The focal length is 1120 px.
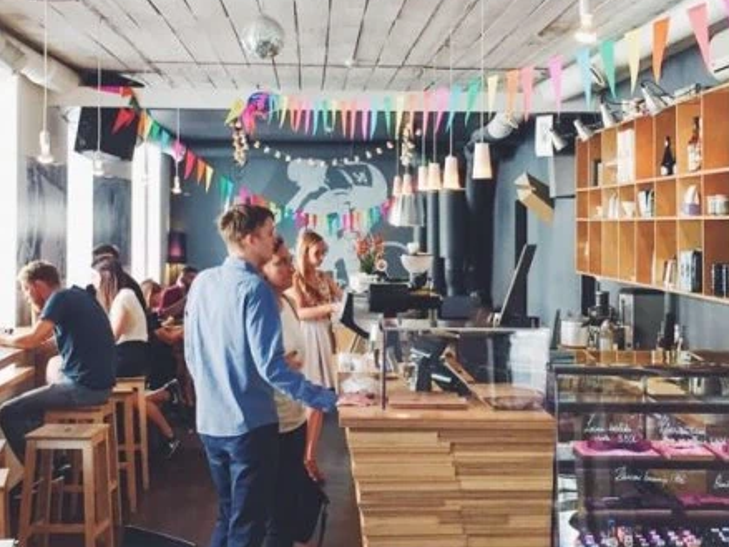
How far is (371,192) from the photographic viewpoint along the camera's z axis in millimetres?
15578

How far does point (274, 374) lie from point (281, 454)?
748mm

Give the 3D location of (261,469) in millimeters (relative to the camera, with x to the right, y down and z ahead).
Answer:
(-360, 685, 3921)

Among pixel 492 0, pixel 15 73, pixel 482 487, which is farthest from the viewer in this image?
pixel 15 73

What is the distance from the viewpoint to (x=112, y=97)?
795cm

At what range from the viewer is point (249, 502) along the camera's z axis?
12.8 ft

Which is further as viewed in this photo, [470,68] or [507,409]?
[470,68]

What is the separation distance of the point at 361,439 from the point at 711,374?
117cm

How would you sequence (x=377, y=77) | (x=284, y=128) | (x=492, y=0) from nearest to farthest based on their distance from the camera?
1. (x=492, y=0)
2. (x=377, y=77)
3. (x=284, y=128)

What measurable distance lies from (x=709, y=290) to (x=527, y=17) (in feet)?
6.15

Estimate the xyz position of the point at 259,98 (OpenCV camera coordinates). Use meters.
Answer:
(-0.76, -1.26, 8.15)

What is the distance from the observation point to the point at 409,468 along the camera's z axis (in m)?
3.66

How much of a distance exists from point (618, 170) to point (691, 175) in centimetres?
152

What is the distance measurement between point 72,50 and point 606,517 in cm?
523

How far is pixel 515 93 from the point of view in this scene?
688 cm

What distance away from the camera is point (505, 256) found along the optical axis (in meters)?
12.7

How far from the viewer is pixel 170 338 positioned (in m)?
8.27

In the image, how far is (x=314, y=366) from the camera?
5167 millimetres

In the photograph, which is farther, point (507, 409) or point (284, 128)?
point (284, 128)

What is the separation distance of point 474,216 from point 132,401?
24.2 feet

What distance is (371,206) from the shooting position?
15.6m

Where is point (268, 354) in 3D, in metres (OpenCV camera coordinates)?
(-0.32, 0.27, 3.77)
